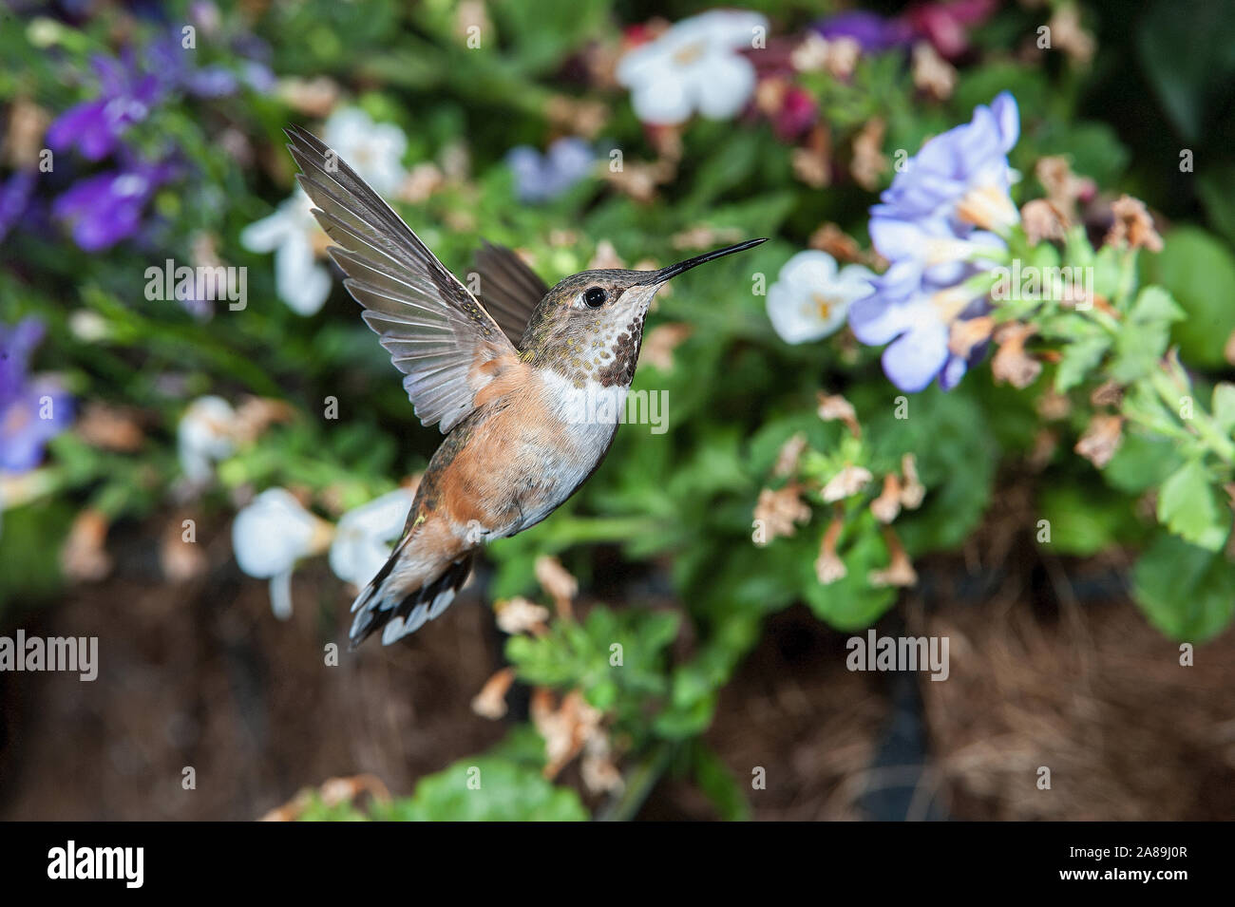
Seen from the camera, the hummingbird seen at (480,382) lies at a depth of 8.6 in.
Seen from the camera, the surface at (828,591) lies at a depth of 12.6 in.
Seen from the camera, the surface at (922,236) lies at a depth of 9.7 in.
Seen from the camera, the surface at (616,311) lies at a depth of 7.7 in.
